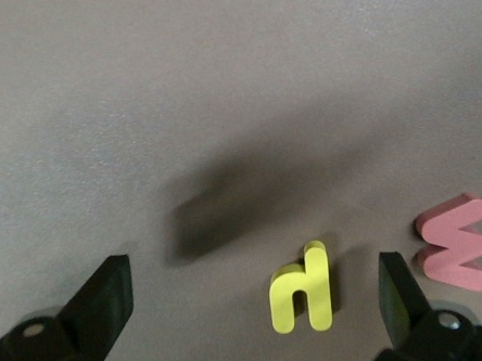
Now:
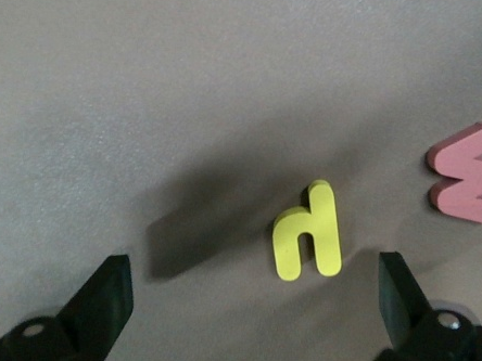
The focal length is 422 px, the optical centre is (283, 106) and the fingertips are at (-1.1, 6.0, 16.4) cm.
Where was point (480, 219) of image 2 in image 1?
[462, 284]
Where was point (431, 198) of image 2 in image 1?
[417, 263]
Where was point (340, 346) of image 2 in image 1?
out of view
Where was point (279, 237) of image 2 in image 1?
[275, 294]
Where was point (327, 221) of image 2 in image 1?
[320, 281]
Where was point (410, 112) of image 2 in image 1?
[401, 181]
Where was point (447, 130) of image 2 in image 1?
[435, 199]
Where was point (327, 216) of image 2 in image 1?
[320, 276]
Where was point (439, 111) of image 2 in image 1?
[428, 180]
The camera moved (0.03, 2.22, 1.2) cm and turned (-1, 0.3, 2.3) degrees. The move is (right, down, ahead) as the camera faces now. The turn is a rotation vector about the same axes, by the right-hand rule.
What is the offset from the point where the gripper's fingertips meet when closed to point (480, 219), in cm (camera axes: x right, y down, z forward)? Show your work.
Same point in image 1: (462, 284)
Lens distortion: small
With the camera's turn undone = (462, 284) rotated by (1, -0.3, -2.3) degrees = (465, 268)
Shift in y = 268 - 219 = 49 px
Pixels from centre = 268 - 106 = 162 px
Depth = (focal length * move down - pixels from centre * move ahead) / shift = (422 * 2.22 - 162 * 1.2) / 49 = (936.84 - 194.4) / 49 = 742.44 / 49 = 15.2 cm
Right of the camera = (x - centre x) * depth / focal length = (480 - 283) * 15.2 / 422 = 7.1 cm
Down from the camera = (y - centre y) * depth / focal length = (219 - 106) * 15.2 / 422 = 4.1 cm
Offset = (right, down, depth) - fingertips = (7.1, 4.1, 15.2) - (-1.1, 6.0, 16.4) = (8.2, -1.9, -1.2) cm
Would closing now pinch that exact spot? no
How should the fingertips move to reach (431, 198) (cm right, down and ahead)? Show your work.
Same point in image 1: (417, 263)
Lens distortion: small
With the camera's turn undone = (417, 263) rotated by (1, -0.3, -2.3) degrees = (420, 249)
Shift in y = 249 - 198 = 51 px
Pixels from centre = 249 - 106 = 143 px
Depth = (focal length * move down - pixels from centre * move ahead) / shift = (422 * 2.22 - 143 * 1.2) / 51 = (936.84 - 171.6) / 51 = 765.24 / 51 = 15.0 cm
Right of the camera = (x - centre x) * depth / focal length = (431 - 283) * 15.0 / 422 = 5.3 cm
Down from the camera = (y - centre y) * depth / focal length = (198 - 106) * 15.0 / 422 = 3.3 cm
Offset = (right, down, depth) - fingertips = (5.3, 3.3, 15.0) - (-1.1, 6.0, 16.4) = (6.4, -2.7, -1.4) cm
Would closing now pinch that exact spot? no
